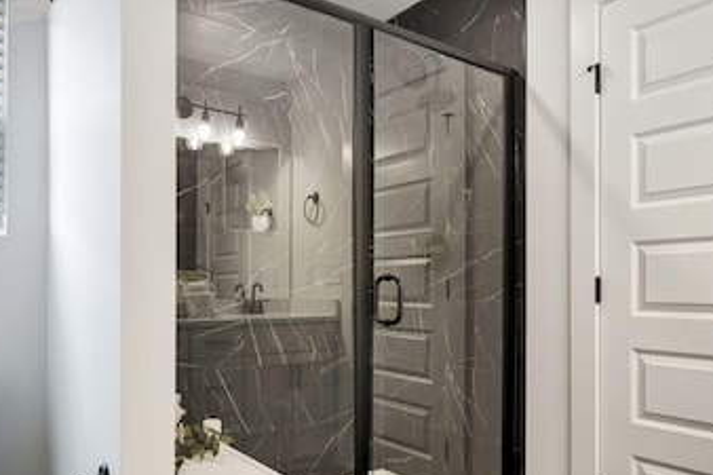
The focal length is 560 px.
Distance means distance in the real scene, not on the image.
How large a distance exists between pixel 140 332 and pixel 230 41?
46.4 inches

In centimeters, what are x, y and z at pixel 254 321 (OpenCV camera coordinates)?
(-40, 33, 208)

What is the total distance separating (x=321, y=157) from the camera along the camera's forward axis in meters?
2.16

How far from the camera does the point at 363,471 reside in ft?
6.59

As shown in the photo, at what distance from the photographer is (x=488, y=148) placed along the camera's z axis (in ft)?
8.34

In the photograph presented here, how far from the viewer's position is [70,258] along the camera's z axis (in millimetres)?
1704

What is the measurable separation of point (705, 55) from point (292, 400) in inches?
74.2

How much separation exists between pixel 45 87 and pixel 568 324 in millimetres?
2256

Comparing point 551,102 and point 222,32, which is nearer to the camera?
point 222,32

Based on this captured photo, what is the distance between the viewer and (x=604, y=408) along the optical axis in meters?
2.14

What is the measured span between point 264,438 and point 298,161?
3.67 ft

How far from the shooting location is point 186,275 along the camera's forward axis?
6.11 feet

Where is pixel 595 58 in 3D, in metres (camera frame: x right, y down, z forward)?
(0.89, -0.66, 2.26)

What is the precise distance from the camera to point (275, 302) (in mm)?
2104

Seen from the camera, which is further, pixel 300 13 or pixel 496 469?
pixel 496 469

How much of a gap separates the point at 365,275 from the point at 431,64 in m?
0.96

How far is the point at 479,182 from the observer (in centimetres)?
253

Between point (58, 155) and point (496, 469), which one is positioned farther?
point (496, 469)

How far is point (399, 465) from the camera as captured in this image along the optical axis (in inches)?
88.1

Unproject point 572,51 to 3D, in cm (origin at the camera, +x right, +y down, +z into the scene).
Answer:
(83, -71, 232)

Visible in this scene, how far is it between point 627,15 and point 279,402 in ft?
6.39
